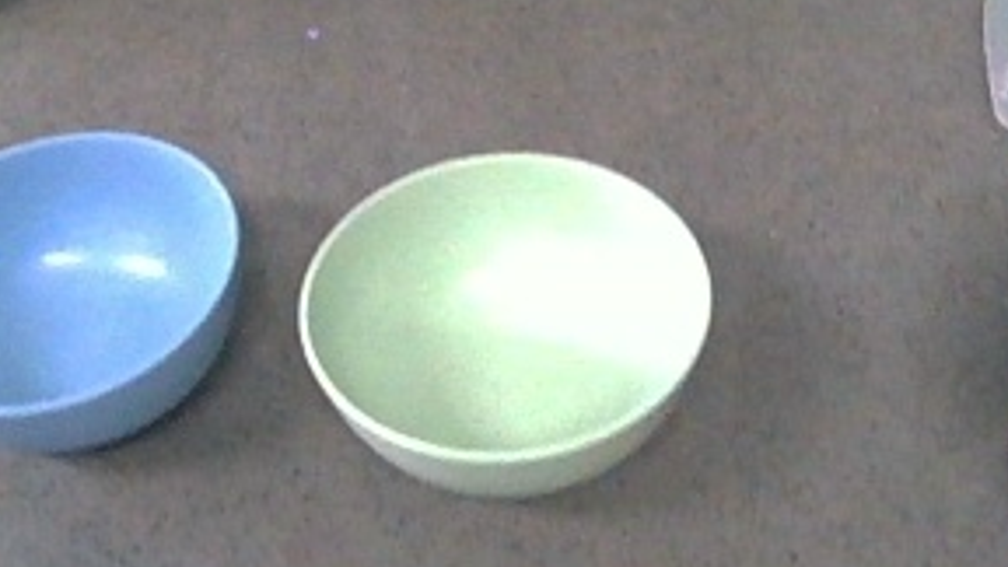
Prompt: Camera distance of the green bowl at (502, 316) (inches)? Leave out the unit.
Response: 20.0

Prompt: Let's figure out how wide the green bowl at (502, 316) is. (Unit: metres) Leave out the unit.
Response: 0.129

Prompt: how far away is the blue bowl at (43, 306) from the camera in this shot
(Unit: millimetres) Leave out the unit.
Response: 525

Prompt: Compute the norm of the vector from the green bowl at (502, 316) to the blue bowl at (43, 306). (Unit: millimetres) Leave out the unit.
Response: 173

